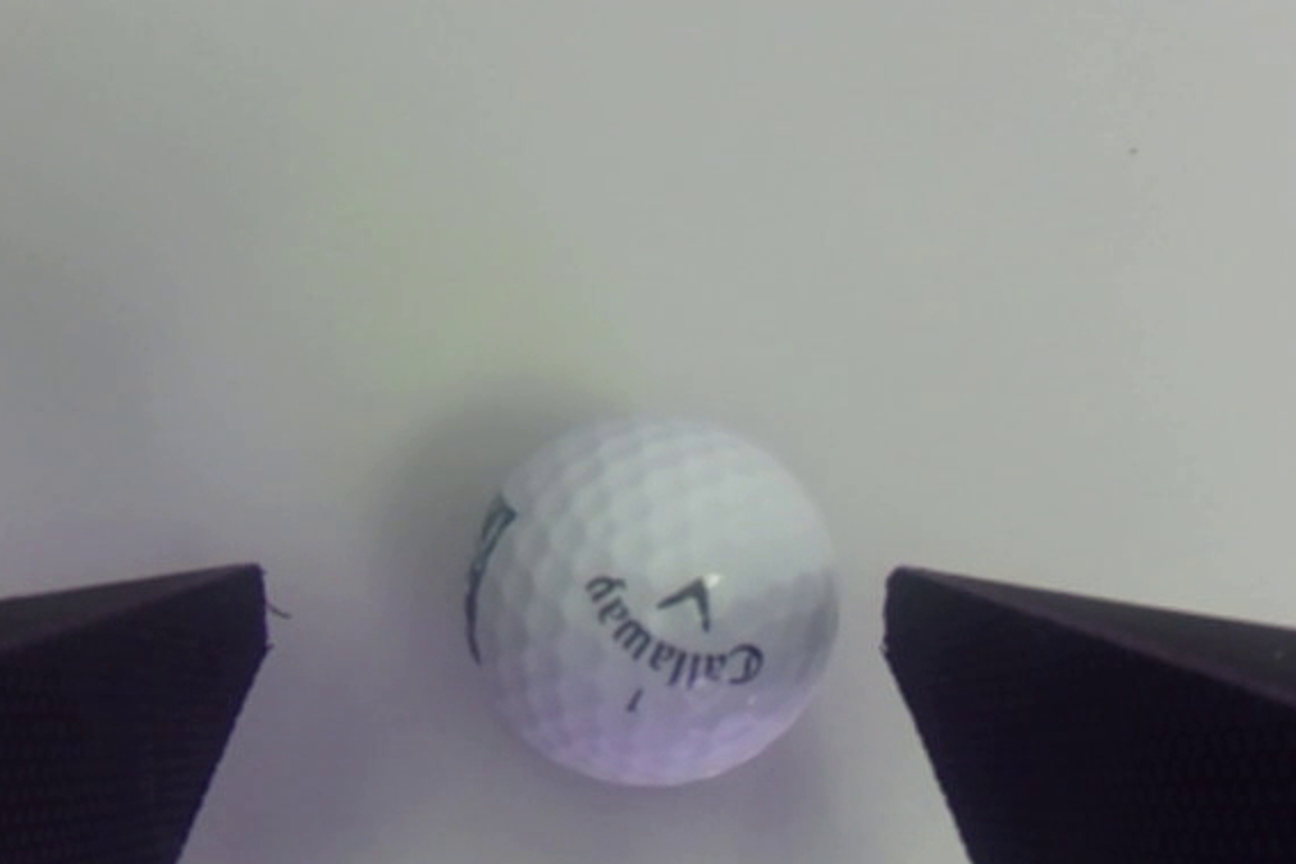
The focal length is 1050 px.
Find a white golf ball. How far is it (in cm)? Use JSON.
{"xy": [654, 606], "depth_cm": 10.0}
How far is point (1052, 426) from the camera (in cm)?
15.4
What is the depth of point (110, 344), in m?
0.157
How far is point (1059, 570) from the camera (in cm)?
14.3
